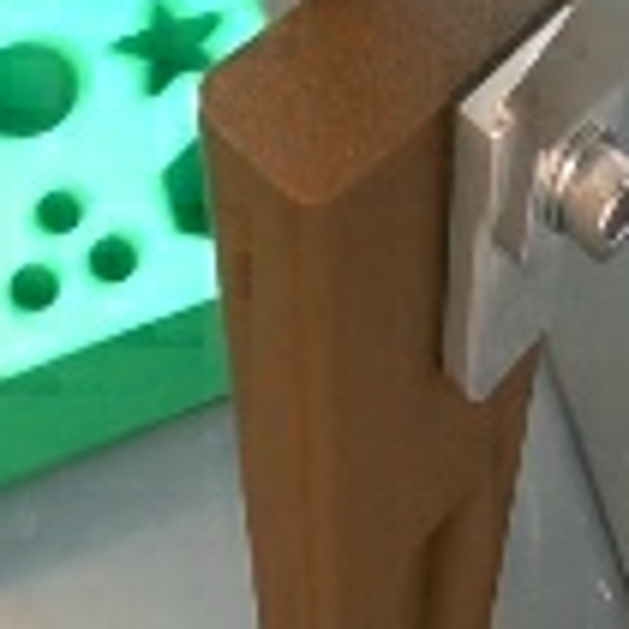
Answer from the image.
<question>Does the spot at pixel (290, 2) appear deeper in the image than the spot at pixel (116, 470)?</question>
<answer>no</answer>
<question>Report the depth value at the spot at pixel (152, 566).</question>
<answer>By my estimate, the spot at pixel (152, 566) is 37.2 centimetres from the camera.</answer>
<question>What's the extra depth of the spot at pixel (14, 620) beyond the spot at pixel (290, 230)?</question>
<answer>Along the depth axis, the spot at pixel (14, 620) lies beyond the spot at pixel (290, 230) by 24.4 centimetres.</answer>
<question>distance camera the spot at pixel (44, 554)</question>
<answer>In camera coordinates, the spot at pixel (44, 554) has a depth of 37.5 centimetres.</answer>
